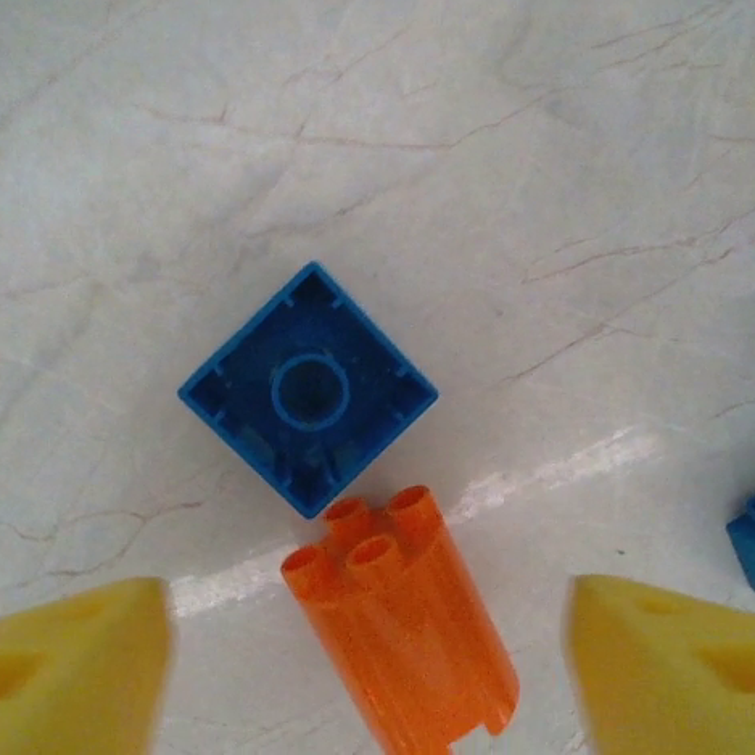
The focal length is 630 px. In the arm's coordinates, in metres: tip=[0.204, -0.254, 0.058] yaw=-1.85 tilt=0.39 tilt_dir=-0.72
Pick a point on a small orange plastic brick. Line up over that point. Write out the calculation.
Small orange plastic brick: at (388, 594)
Going straight down, the gripper lands at: (340, 537)
Offset right in the image ≈ 0.007 m
Offset up in the image ≈ -0.006 m
Image right, in the arm's axes = (cos(yaw), sin(yaw)) = (cos(-1.85), sin(-1.85)) = (-0.276, -0.961)
Image up, in the arm's axes = (-sin(yaw), cos(yaw)) = (0.961, -0.276)
Move = offset right × image right + offset up × image up = 0.007 × (-0.276, -0.961) + (-0.006) × (0.961, -0.276) = (-0.008, -0.005) m
New position = tip + move = (0.204, -0.254) + (-0.008, -0.005) = (0.196, -0.259) m
Distance to move = √((-0.008)² + (-0.005)²) = 0.009 m
Lined up already (within 0.02 m)? 0.009 < 0.02, so yes
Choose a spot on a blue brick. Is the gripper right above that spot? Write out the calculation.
Blue brick: at (309, 391)
Going straight down, the gripper lands at: (340, 537)
Offset right in the image ≈ -0.005 m
Offset up in the image ≈ 0.029 m
Image right, in the arm's axes = (cos(yaw), sin(yaw)) = (cos(-1.85), sin(-1.85)) = (-0.276, -0.961)
Image up, in the arm's axes = (-sin(yaw), cos(yaw)) = (0.961, -0.276)
Move = offset right × image right + offset up × image up = -0.005 × (-0.276, -0.961) + 0.029 × (0.961, -0.276) = (0.029, -0.003) m
New position = tip + move = (0.204, -0.254) + (0.029, -0.003) = (0.233, -0.257) m
Distance to move = √(0.029² + (-0.003)²) = 0.029 m
Lined up (within 0.02 m)? 0.029 ≥ 0.02, so no
